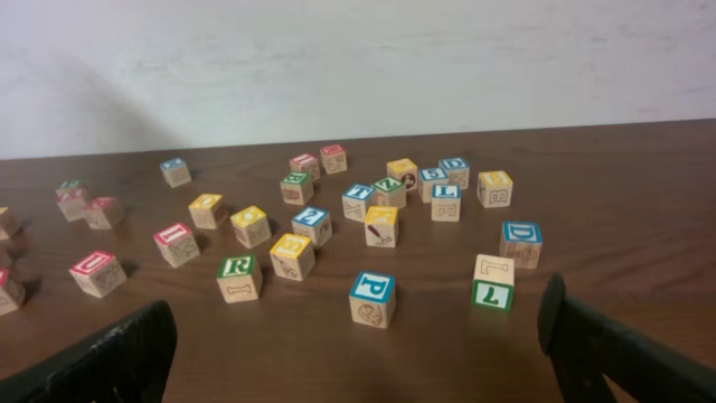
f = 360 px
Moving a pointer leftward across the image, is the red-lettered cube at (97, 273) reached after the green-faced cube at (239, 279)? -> yes
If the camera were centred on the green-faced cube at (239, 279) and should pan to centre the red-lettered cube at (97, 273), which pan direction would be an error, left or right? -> right
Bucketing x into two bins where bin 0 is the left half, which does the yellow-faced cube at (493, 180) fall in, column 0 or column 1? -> column 1
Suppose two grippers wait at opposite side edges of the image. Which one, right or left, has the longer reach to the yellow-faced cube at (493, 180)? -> left
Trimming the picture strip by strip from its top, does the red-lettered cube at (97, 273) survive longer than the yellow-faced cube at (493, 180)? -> yes
